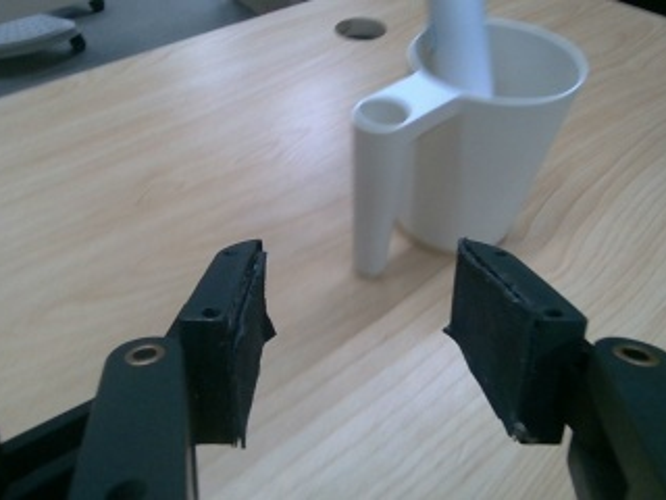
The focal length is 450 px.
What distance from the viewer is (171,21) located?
70.00 inches

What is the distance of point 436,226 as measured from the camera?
9.40 inches

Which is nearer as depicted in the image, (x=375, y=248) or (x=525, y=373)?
(x=525, y=373)

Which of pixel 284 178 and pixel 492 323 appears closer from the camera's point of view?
pixel 492 323

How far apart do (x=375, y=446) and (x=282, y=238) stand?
4.82 inches

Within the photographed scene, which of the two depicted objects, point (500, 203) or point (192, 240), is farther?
point (192, 240)

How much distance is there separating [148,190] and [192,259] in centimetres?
6.8

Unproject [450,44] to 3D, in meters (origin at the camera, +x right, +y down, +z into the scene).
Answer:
(0.049, -0.087, 0.192)

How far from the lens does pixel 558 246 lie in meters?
0.257

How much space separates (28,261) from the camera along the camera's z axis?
0.243 meters

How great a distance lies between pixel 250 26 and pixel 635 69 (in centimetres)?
34.5

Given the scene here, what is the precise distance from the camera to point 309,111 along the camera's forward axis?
1.121ft

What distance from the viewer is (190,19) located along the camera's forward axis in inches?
70.49

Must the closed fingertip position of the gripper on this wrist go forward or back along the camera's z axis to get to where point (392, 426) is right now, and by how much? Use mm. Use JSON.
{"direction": "forward", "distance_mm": 78}

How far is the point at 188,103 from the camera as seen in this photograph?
346 millimetres

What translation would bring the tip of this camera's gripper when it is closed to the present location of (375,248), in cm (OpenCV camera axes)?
(1.6, -0.7, 11.1)

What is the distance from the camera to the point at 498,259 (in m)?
0.091

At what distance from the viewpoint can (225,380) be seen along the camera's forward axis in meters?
0.073

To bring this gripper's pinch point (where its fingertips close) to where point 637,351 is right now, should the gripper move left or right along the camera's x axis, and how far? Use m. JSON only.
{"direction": "right", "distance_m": 0.039}

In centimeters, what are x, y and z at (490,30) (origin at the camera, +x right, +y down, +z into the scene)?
(7.7, -10.8, 22.4)

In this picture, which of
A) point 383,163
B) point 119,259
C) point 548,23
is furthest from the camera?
point 548,23

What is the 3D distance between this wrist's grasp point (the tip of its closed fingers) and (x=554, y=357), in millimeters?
51

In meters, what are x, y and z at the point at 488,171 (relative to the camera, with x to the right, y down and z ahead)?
(0.070, -0.035, 0.207)

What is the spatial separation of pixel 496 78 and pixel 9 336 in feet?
0.904

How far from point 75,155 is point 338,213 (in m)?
0.190

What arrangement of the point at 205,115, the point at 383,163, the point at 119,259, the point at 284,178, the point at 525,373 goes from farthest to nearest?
the point at 205,115, the point at 284,178, the point at 119,259, the point at 383,163, the point at 525,373

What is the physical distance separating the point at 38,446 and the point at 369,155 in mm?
145
